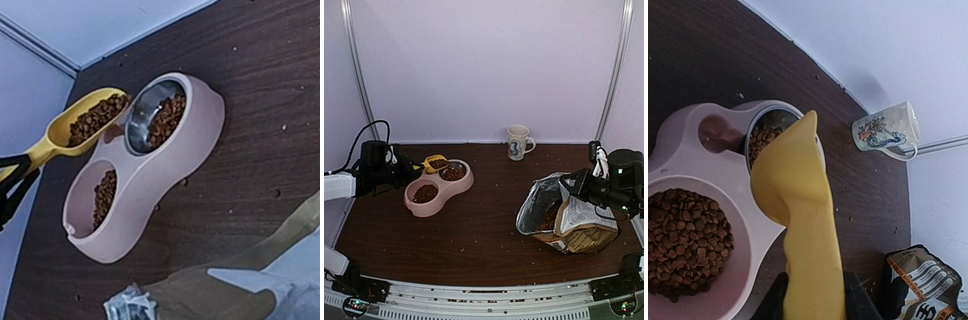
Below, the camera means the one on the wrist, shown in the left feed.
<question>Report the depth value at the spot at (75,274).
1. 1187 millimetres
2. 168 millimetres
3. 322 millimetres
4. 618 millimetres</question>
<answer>4</answer>
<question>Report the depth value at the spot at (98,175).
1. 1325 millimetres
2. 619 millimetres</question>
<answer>2</answer>
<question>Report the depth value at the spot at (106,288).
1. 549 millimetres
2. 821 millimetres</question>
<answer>1</answer>
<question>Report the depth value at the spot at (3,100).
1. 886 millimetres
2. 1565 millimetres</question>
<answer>1</answer>
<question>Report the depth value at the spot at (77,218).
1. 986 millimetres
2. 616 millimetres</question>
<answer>2</answer>
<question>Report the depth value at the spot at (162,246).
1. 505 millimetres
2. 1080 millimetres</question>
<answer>1</answer>
